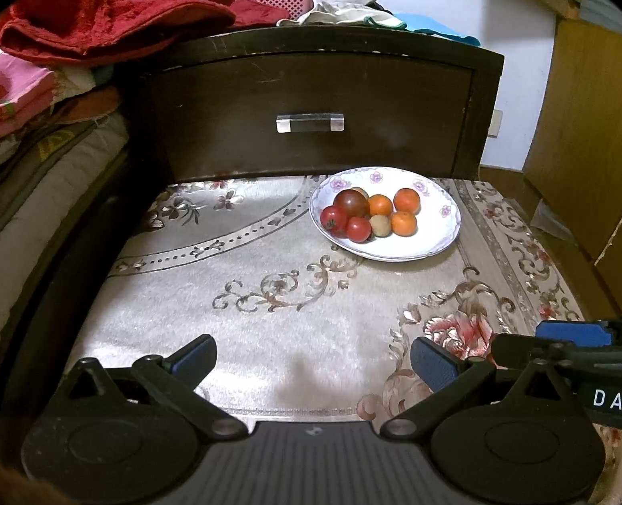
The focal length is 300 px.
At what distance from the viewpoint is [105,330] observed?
25.2 cm

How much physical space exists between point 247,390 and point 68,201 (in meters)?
0.296

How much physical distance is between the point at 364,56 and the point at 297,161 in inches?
7.18

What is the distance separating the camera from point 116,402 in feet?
0.189

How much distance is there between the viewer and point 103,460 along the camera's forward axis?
37mm

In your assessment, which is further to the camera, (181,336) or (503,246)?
(503,246)

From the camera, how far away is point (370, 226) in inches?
12.63

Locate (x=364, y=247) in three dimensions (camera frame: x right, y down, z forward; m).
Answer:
(0.059, -0.006, 0.324)

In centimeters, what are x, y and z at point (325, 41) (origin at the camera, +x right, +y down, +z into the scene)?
(1.7, -26.0, 29.7)

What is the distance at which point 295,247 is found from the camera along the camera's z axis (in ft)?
1.116

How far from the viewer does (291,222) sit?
372 mm

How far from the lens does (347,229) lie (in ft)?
1.048

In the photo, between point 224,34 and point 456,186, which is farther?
point 456,186

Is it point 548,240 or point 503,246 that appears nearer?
point 503,246

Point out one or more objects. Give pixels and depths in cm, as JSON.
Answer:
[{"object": "fruit plate", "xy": [439, 240], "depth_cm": 31.1}]

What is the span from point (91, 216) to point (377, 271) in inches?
14.24

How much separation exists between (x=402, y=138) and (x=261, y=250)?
256 mm

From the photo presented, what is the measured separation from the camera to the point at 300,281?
0.304m
